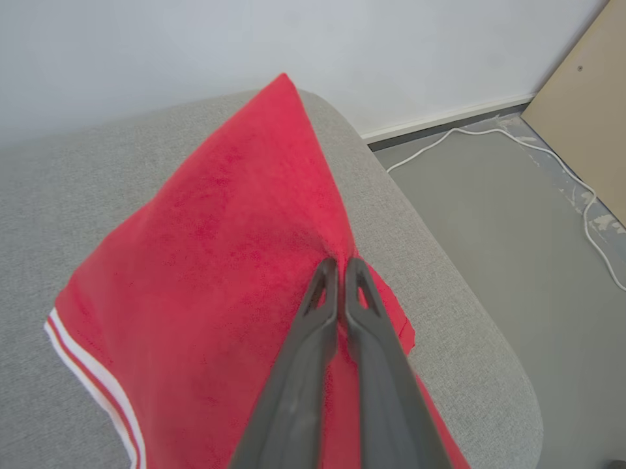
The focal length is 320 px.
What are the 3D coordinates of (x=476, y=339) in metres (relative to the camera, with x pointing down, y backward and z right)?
(0.087, -0.251, 0.134)

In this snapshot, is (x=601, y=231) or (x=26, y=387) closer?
(x=26, y=387)

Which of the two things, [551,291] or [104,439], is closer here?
[104,439]

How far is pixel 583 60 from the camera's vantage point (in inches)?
24.61

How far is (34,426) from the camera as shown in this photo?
212mm

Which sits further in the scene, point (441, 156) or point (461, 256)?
point (441, 156)

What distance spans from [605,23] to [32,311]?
980 millimetres

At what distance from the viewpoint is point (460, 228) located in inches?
24.14

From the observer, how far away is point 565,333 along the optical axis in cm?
52.3

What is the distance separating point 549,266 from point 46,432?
2.421 feet

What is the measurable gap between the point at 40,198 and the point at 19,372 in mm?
145

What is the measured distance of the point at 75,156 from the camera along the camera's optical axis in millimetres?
324

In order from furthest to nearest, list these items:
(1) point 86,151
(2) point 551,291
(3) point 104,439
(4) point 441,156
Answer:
(4) point 441,156
(2) point 551,291
(1) point 86,151
(3) point 104,439

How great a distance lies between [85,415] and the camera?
8.54 inches

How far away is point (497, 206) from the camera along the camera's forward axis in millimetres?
645

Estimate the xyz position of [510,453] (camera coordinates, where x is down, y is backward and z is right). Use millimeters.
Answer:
(163, -218, 145)

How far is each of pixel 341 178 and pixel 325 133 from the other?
7.0 cm

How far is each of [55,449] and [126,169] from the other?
221 millimetres

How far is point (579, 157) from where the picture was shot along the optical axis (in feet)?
2.27

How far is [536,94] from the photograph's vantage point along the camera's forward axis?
0.75 metres

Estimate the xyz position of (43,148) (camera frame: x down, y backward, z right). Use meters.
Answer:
(-0.083, -0.331, -0.258)

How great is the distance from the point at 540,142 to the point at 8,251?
97.8 cm

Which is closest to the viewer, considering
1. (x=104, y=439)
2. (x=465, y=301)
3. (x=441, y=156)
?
(x=104, y=439)
